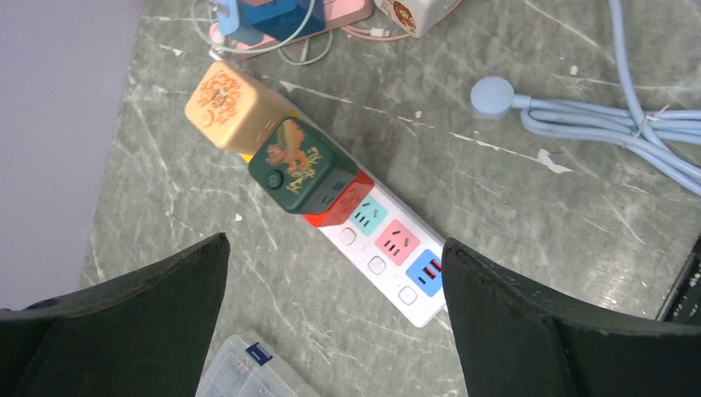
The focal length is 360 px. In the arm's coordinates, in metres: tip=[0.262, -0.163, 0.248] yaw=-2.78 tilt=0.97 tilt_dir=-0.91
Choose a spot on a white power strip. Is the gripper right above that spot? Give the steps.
White power strip: at (388, 256)
Going straight down, the gripper lands at: (435, 223)
Error right in the picture ~ -0.040 m
Error up in the picture ~ -0.033 m
Picture right, in the arm's axes = (cos(yaw), sin(yaw)) = (cos(-2.78), sin(-2.78)) = (-0.935, -0.354)
Picture up, in the arm's axes = (-sin(yaw), cos(yaw)) = (0.354, -0.935)
Move = error right * picture right + error up * picture up = -0.040 * (-0.935, -0.354) + (-0.033) * (0.354, -0.935) = (0.026, 0.045) m
Goal = tip + move = (0.262, -0.163) + (0.026, 0.045) = (0.288, -0.118) m
Length of the move = sqrt(0.026**2 + 0.045**2) = 0.052 m
Lined up (within 0.02 m)? 0.052 >= 0.02, so no
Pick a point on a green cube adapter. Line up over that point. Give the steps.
Green cube adapter: at (298, 165)
Going straight down, the gripper lands at: (435, 223)
Error right in the picture ~ -0.072 m
Error up in the picture ~ 0.045 m
Picture right, in the arm's axes = (cos(yaw), sin(yaw)) = (cos(-2.78), sin(-2.78)) = (-0.935, -0.354)
Picture up, in the arm's axes = (-sin(yaw), cos(yaw)) = (0.354, -0.935)
Move = error right * picture right + error up * picture up = -0.072 * (-0.935, -0.354) + 0.045 * (0.354, -0.935) = (0.083, -0.017) m
Goal = tip + move = (0.262, -0.163) + (0.083, -0.017) = (0.345, -0.180) m
Length of the move = sqrt(0.083**2 + (-0.017)**2) = 0.085 m
Lined up before the move (within 0.02 m)? 0.085 >= 0.02, so no
